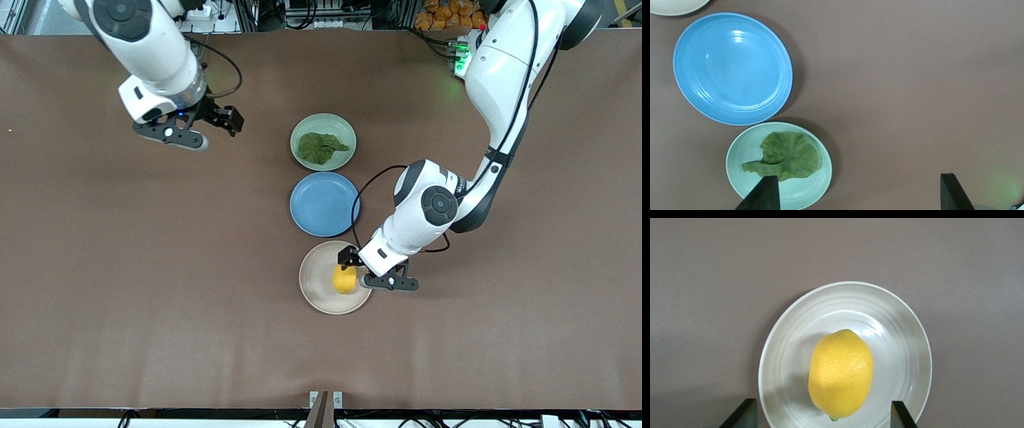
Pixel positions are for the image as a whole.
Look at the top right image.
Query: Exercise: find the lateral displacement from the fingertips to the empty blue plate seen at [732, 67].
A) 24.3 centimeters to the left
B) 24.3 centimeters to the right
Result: A
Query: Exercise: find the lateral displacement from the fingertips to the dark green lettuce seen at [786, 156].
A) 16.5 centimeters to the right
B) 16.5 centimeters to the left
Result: B
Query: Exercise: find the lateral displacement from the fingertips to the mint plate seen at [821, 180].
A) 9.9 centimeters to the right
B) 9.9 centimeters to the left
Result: B
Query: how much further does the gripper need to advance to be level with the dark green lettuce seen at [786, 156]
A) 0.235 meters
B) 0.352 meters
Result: B
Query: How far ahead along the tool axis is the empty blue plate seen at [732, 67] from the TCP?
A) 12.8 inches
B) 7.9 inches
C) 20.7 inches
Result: A
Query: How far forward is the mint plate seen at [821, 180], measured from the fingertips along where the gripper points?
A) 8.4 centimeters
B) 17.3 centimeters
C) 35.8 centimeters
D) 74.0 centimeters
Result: C
